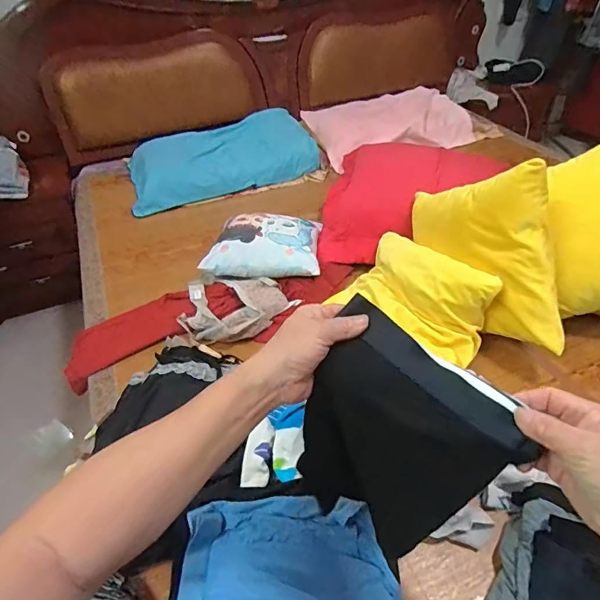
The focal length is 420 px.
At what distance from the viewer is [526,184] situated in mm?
756

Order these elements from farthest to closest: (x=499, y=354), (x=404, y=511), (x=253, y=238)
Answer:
(x=253, y=238) → (x=499, y=354) → (x=404, y=511)

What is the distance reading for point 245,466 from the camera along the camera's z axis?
676 millimetres

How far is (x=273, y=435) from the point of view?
0.719 meters

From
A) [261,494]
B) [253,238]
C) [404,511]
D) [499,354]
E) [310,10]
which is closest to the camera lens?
[404,511]

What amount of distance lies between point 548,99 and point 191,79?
1.768 meters

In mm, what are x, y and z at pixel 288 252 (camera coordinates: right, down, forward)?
(-28, -119, 1050)

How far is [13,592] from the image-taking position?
10.53 inches

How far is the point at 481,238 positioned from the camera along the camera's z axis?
82.4 centimetres

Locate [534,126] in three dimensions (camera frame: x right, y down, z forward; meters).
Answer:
(1.242, -0.920, 2.231)

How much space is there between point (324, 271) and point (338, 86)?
124.7cm

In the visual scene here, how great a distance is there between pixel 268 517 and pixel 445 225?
660mm

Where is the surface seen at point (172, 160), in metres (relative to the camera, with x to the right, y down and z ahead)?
(-0.450, -0.491, 1.483)

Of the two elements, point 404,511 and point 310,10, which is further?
point 310,10

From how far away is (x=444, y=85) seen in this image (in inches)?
80.85

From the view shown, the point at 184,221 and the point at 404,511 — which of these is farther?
the point at 184,221

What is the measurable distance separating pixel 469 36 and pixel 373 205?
1.410 metres

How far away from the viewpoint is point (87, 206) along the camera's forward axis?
1.413 meters

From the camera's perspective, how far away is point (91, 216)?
1377 mm

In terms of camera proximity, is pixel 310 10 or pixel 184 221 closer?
pixel 184 221

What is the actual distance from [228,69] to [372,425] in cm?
170.1

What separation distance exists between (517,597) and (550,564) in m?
0.062

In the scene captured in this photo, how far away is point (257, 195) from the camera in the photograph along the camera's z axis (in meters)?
1.466
